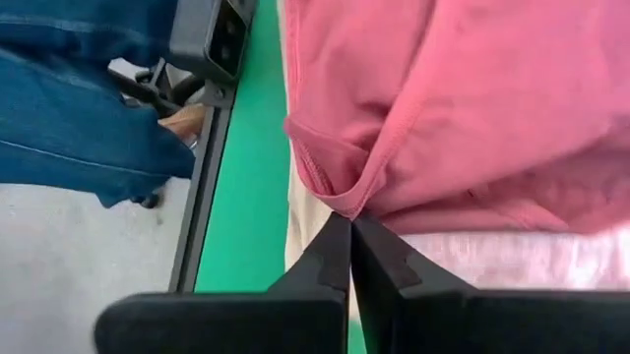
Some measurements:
Input: Which of the spot at <251, 58> and the spot at <66, 68> is at the greater distance from the camera?
Output: the spot at <66, 68>
Input: Which of the spot at <101, 58> and the spot at <80, 315> is at the greater distance from the camera?
Output: the spot at <80, 315>
Input: How far into the scene is the spot at <142, 203>, counting from the camera? Give it in centimetres.
Output: 112.3cm
Input: What depth would a depth sensor at the camera report for the spot at <183, 83>? Give it in centimetres.
Output: 105.7cm
Input: The spot at <58, 292> is how far from the camera? Give it in centimetres.
Output: 116.1cm
Input: Estimate the true distance between the spot at <251, 58> and the spot at <142, 203>. Give it in centimetres.
Output: 105.4cm
